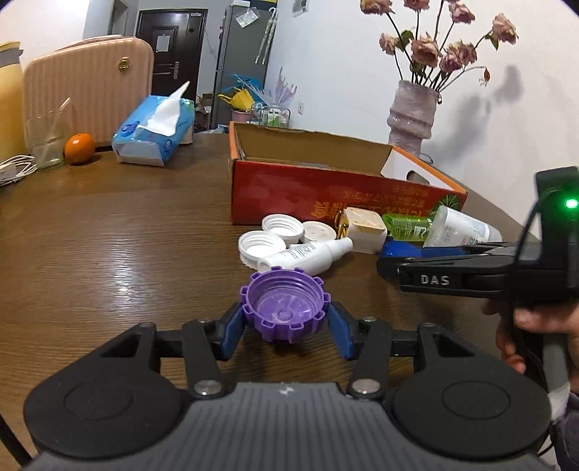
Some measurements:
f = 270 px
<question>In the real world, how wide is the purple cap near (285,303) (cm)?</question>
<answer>4.7 cm</answer>
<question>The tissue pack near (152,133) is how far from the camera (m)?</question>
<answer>0.354 m</answer>
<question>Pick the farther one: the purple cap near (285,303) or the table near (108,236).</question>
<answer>the table</answer>
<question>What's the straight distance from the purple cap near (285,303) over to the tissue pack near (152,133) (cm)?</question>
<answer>34.9 cm</answer>
